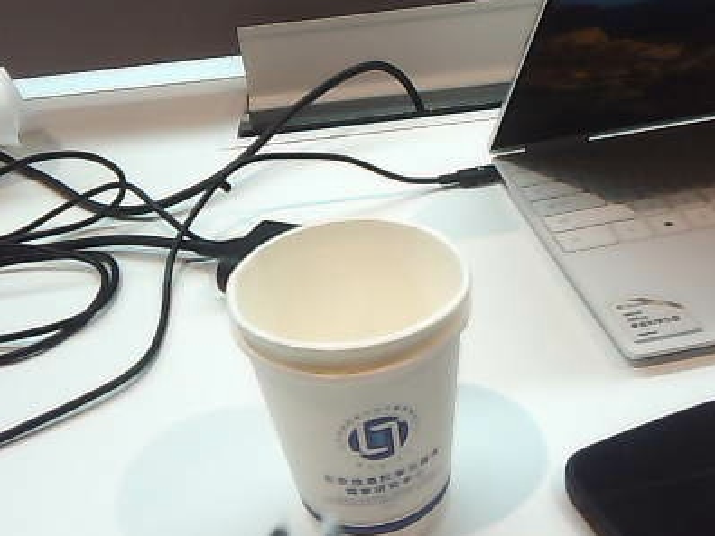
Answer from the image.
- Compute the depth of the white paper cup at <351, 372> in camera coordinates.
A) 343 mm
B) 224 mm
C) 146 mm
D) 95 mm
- B
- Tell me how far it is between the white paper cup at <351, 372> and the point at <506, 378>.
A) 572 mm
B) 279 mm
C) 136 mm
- C
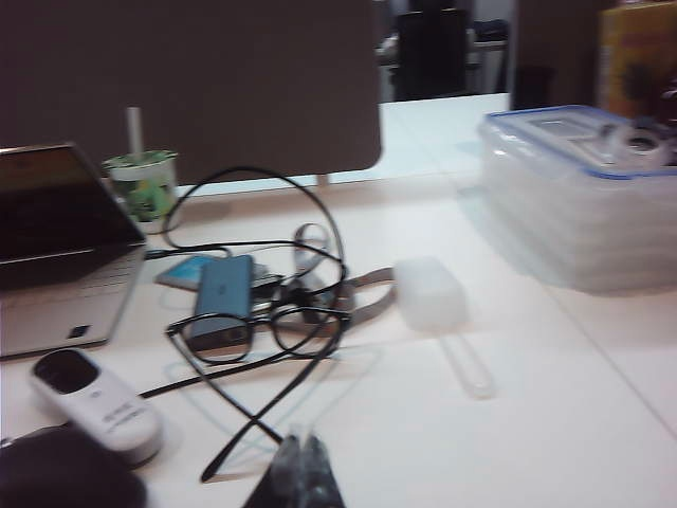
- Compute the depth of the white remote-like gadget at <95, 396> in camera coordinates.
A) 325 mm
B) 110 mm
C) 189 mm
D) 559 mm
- A
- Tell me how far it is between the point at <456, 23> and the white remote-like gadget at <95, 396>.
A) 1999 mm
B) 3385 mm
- B
